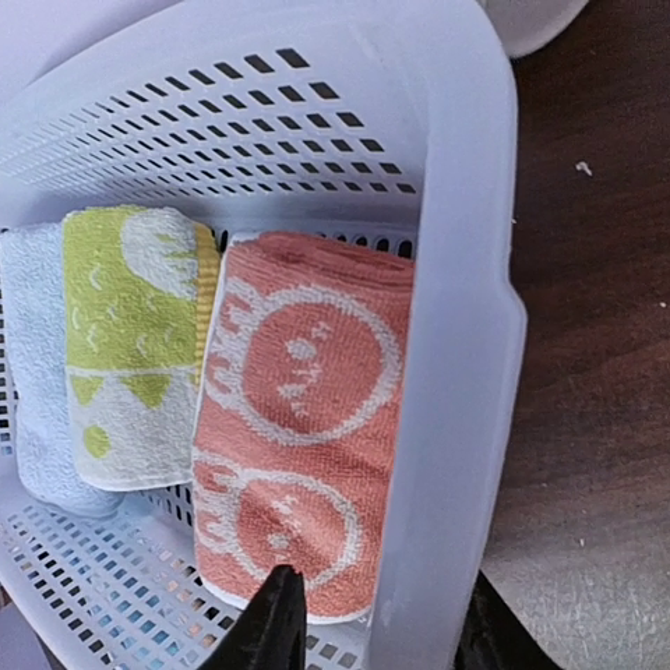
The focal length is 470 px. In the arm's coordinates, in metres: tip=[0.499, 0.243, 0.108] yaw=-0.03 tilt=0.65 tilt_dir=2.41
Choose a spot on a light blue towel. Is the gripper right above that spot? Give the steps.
Light blue towel: pixel (30, 250)
Where the gripper would land: (493, 472)
Gap right in the picture ≈ -0.227 m
Gap up in the picture ≈ 0.101 m
Picture right, in the arm's axes = (cos(yaw), sin(yaw)) = (cos(-0.03), sin(-0.03)) = (1.000, -0.030)
Picture up, in the arm's axes = (-sin(yaw), cos(yaw)) = (0.030, 1.000)
Move = gap right × picture right + gap up × picture up = -0.227 × (1.000, -0.030) + 0.101 × (0.030, 1.000) = (-0.224, 0.108) m
Goal = tip + move = (0.499, 0.243) + (-0.224, 0.108) = (0.275, 0.351) m
Length of the move = √((-0.224)² + 0.108²) = 0.249 m
Lined up (within 0.02 m)? 0.249 ≥ 0.02, so no
